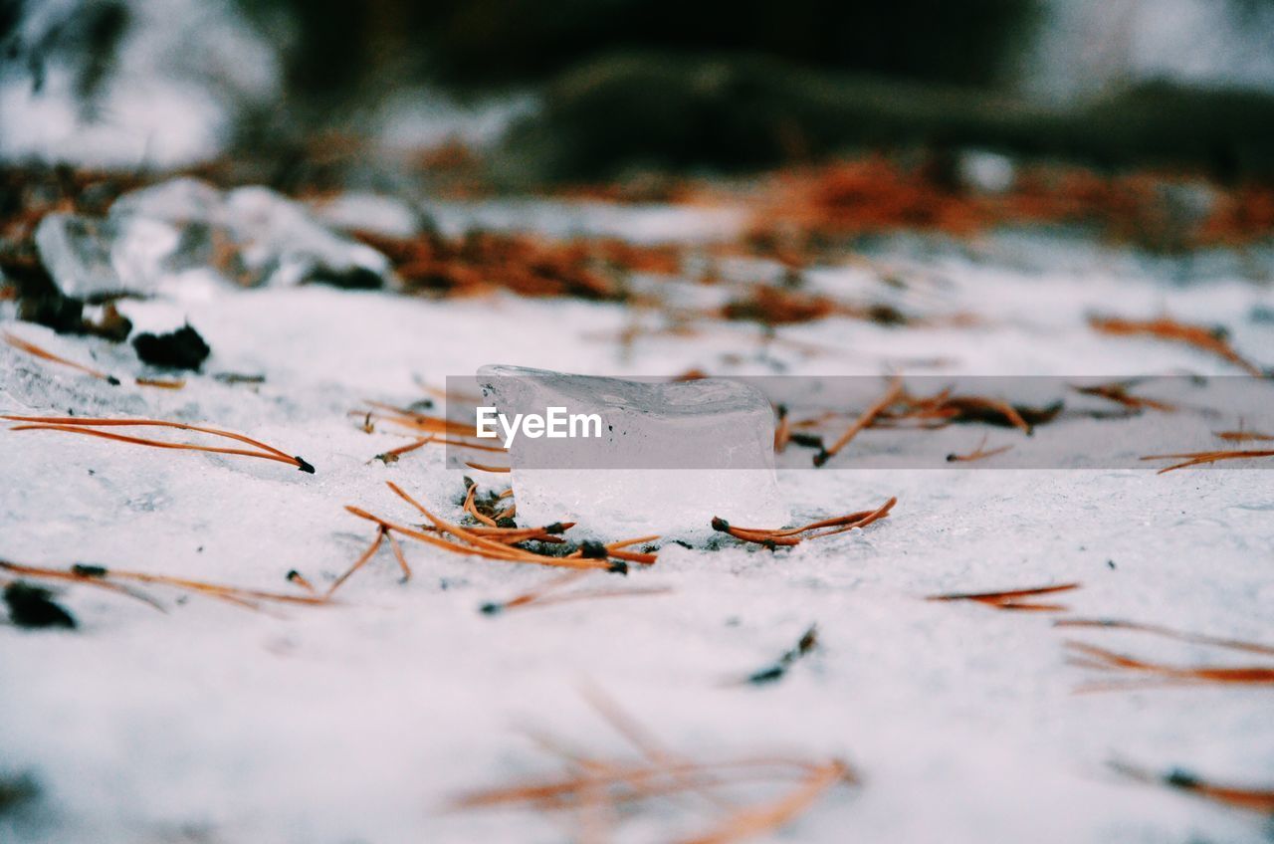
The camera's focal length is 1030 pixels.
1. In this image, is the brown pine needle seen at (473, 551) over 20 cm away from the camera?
No.
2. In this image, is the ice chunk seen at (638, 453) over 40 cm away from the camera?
No.
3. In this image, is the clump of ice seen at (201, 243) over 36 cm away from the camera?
No.
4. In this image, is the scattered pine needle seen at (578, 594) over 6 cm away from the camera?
Yes.
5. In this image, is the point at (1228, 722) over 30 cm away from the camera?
No.
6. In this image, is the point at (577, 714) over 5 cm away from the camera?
Yes.
